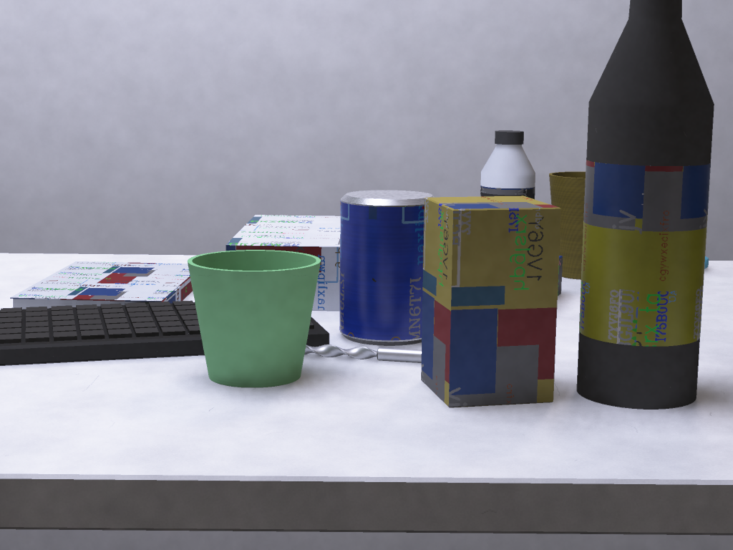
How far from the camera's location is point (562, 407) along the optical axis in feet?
2.461

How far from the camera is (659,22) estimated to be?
2.389 ft

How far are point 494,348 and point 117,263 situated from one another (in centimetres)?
53.3

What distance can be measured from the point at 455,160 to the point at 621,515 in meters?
1.050

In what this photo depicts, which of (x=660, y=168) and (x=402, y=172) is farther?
(x=402, y=172)

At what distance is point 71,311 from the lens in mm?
937

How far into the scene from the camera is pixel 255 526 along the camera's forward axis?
0.624 meters

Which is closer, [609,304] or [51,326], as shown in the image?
[609,304]

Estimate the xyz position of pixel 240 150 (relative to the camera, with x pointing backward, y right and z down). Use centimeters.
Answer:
(-163.3, -17.0, -16.7)

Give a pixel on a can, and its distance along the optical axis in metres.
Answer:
(381, 266), 0.894 metres

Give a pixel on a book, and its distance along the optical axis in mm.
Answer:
[108,285], 1054 mm

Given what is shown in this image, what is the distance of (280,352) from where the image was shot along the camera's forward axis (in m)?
0.785

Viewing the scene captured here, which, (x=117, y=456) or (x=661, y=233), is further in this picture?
(x=661, y=233)

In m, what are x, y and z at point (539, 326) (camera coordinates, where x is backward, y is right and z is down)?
(-0.750, 0.107, 0.032)

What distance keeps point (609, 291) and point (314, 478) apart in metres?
0.235

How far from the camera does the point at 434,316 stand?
77.2 cm

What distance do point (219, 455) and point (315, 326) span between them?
26.6cm

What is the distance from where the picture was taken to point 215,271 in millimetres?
766

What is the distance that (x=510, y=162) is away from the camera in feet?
4.074
